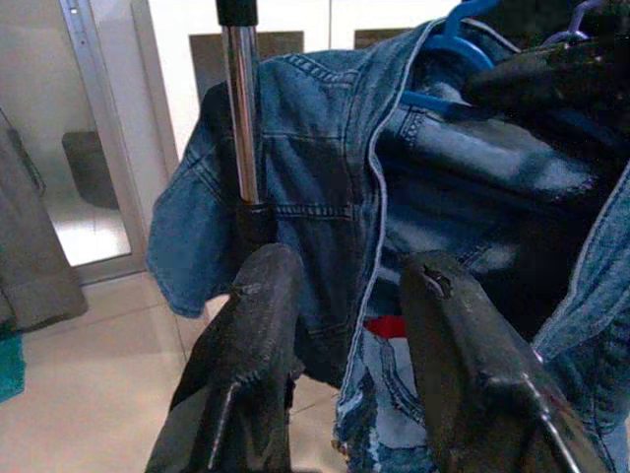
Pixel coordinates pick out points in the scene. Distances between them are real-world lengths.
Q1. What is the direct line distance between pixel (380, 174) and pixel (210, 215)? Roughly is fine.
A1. 186 millimeters

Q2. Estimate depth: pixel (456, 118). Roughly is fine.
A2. 225 millimeters

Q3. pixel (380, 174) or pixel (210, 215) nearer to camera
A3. Pixel (380, 174)

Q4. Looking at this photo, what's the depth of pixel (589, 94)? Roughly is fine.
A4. 188 millimeters

